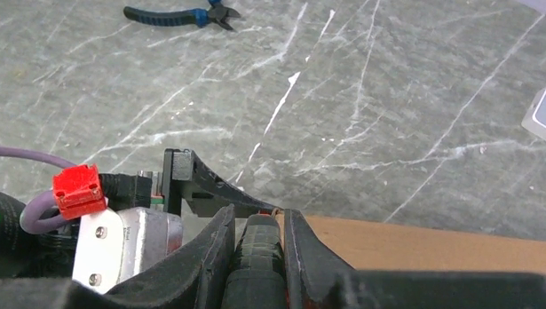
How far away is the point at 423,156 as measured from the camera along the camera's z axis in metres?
0.488

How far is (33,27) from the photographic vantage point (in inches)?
20.38

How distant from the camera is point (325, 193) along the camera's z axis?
466 mm

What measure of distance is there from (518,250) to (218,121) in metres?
0.346

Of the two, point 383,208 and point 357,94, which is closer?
point 383,208

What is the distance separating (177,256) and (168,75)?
44.4 cm

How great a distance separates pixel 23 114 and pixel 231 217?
46.0 centimetres

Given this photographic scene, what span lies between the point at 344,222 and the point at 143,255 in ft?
0.505

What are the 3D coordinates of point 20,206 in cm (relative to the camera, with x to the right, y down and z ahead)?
(-13.8, 2.8, 20.9)

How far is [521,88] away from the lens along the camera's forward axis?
0.528 m

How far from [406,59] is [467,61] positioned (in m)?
0.088

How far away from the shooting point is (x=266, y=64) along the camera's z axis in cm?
51.8

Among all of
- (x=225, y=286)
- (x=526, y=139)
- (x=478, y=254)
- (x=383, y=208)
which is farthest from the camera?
(x=526, y=139)

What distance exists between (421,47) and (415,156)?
0.536 ft

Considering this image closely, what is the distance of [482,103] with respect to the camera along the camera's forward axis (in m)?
0.517

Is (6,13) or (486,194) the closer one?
(486,194)

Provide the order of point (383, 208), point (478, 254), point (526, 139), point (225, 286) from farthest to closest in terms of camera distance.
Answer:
point (526, 139) → point (383, 208) → point (478, 254) → point (225, 286)

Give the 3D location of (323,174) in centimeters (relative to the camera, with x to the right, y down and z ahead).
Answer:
(6.2, 2.5, 47.3)

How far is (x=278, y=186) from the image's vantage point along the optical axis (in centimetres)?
46.5

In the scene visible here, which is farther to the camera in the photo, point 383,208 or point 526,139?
point 526,139

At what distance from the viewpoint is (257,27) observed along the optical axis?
53.5cm

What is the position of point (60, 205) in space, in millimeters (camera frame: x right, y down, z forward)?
(-93, 22, 168)

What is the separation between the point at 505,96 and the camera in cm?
52.2
